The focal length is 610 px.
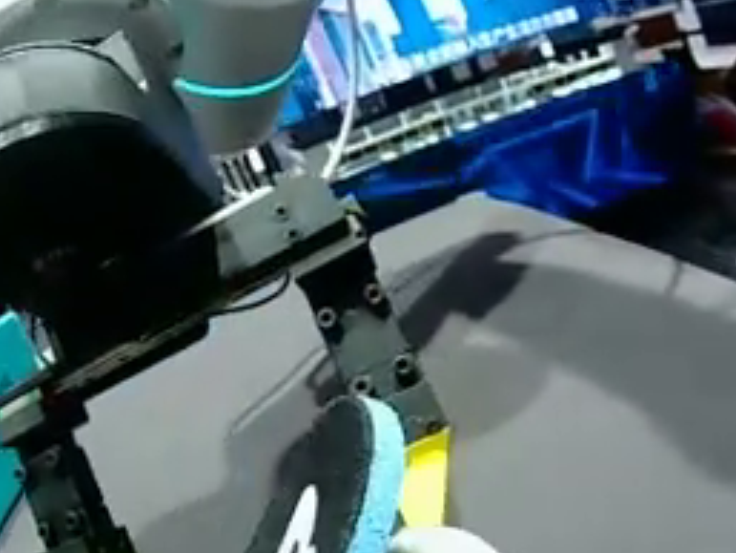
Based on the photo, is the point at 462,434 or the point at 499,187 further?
the point at 499,187

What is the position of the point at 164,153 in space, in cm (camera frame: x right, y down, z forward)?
(-4.6, -2.9, 13.3)

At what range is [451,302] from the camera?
0.557 m

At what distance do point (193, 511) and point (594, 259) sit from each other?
396mm

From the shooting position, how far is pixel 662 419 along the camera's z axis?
0.956 ft

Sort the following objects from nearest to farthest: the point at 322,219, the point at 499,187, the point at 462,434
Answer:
the point at 322,219 < the point at 462,434 < the point at 499,187

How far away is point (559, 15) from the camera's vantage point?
2436 millimetres

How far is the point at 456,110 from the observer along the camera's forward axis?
2371 mm

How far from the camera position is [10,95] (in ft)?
0.344

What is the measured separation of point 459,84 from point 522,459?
7.529 ft

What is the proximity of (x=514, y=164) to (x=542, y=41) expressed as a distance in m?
0.590

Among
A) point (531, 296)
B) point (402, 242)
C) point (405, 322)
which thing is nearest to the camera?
point (531, 296)

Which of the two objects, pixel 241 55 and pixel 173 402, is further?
pixel 173 402

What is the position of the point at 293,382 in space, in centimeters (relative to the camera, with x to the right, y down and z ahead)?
(-6.3, 9.0, 50.8)

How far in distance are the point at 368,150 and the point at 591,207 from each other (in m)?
1.014

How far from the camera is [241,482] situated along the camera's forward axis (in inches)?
14.95

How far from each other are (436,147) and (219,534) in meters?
2.164

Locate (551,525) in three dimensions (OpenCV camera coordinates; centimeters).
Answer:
(8.8, 11.0, 25.4)

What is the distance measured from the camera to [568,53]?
2437 mm

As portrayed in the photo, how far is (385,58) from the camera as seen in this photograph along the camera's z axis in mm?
2357

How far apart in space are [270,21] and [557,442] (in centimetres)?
26.0

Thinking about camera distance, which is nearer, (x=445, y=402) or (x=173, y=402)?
(x=445, y=402)

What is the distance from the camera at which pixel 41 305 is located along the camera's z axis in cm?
15.4
